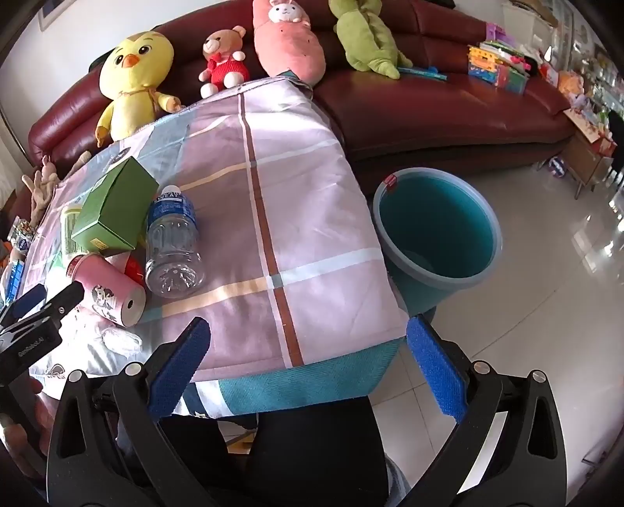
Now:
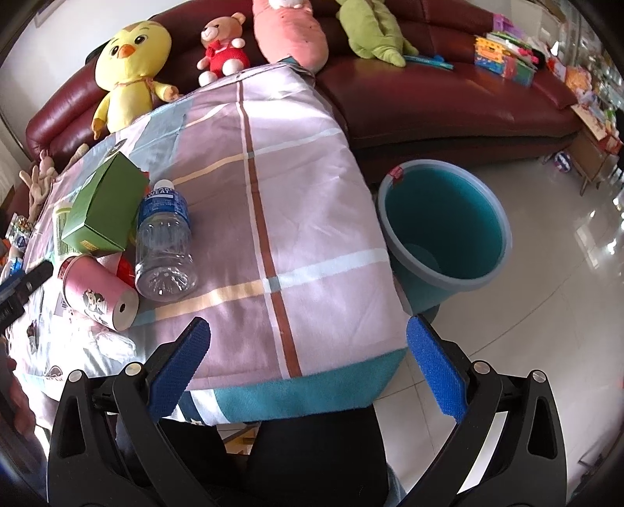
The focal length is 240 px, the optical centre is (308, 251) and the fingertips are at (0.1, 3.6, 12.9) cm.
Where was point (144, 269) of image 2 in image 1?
[155, 265]
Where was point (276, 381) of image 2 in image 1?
[280, 371]
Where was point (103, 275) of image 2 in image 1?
[112, 273]
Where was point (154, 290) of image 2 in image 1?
[163, 286]
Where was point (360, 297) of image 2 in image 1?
[357, 291]
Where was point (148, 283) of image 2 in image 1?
[158, 279]
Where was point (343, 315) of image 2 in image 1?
[341, 308]
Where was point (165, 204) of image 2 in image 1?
[174, 207]
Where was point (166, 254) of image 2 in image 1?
[176, 252]
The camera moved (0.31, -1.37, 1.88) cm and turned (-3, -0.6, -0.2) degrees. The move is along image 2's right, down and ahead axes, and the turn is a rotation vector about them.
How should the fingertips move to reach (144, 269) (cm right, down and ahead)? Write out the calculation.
Match in image 1: (155, 265)
Lens distortion: too large to triangulate
Estimated depth ≈ 18.0 cm
Right of the camera ≈ -14.8 cm
Down from the camera ≈ 1.6 cm
From the fingertips = (right, down, depth) − fingertips = (-14.8, 1.6, 18.0) − (0.1, 3.6, 12.9) = (-14.9, -2.0, 5.1) cm
Is that point where the fingertips would close? no
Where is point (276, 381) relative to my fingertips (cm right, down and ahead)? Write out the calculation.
Match in image 1: (280, 371)
Lens distortion: too large to triangulate
Estimated depth ≈ 17.7 cm
Right of the camera ≈ -2.6 cm
Down from the camera ≈ 10.7 cm
From the fingertips = (right, down, depth) − fingertips = (-2.6, 10.7, 17.7) − (0.1, 3.6, 12.9) = (-2.7, 7.1, 4.8) cm
Is that point where the fingertips would close? no
